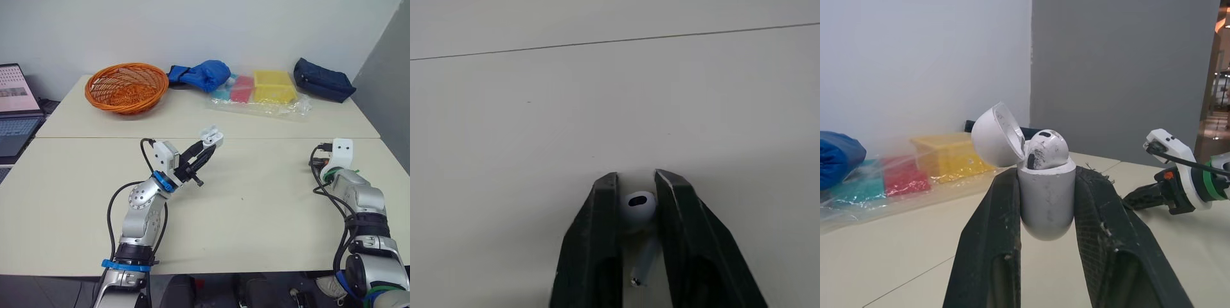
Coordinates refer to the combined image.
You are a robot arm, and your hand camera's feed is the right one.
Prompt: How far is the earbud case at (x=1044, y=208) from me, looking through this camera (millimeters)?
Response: 82 millimeters from the camera.

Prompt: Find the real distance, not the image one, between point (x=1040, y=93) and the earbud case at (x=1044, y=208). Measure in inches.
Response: I'd say 36.1 inches.

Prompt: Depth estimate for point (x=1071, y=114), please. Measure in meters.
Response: It's roughly 0.899 meters from the lens.

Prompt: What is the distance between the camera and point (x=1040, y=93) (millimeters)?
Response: I'd say 963 millimeters.

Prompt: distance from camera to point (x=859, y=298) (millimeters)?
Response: Close to 209 millimeters.

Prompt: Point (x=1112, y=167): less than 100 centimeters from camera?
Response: Yes.

